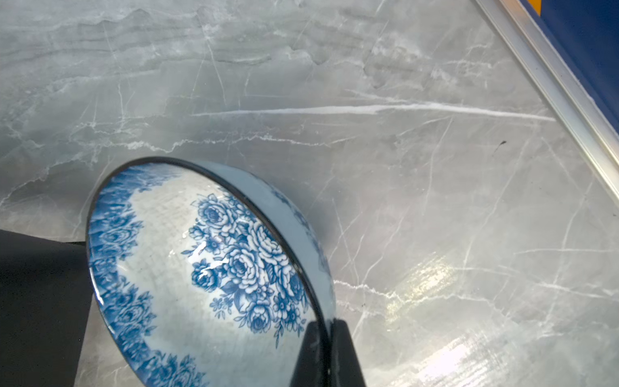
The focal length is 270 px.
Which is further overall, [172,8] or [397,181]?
[172,8]

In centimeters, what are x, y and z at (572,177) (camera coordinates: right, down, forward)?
(16.3, -1.0, 15.6)

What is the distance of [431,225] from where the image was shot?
166 millimetres

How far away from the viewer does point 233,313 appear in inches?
5.71

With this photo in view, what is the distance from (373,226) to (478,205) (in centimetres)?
6.6

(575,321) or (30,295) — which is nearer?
(30,295)

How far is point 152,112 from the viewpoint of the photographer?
19.0cm

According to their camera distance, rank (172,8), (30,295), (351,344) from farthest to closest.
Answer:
(172,8) > (30,295) > (351,344)

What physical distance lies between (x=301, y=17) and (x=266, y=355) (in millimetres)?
188

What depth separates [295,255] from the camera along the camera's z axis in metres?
0.082

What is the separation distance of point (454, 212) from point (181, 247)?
0.157 metres

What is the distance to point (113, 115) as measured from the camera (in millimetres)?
193

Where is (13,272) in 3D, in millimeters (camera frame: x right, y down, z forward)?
(-124, 31, 125)

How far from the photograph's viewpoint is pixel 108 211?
0.117 metres

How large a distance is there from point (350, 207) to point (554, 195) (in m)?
0.126

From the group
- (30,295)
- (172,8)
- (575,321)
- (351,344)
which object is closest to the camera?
(351,344)

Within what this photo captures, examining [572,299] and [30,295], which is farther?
[572,299]

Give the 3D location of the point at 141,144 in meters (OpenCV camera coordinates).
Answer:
(-0.113, -0.032, 0.190)

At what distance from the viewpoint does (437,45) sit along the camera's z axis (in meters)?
0.168

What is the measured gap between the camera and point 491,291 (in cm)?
16.1

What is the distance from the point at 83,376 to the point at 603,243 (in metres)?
0.334

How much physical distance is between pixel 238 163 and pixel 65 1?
6.68 inches

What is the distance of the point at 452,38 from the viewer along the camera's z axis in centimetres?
16.7
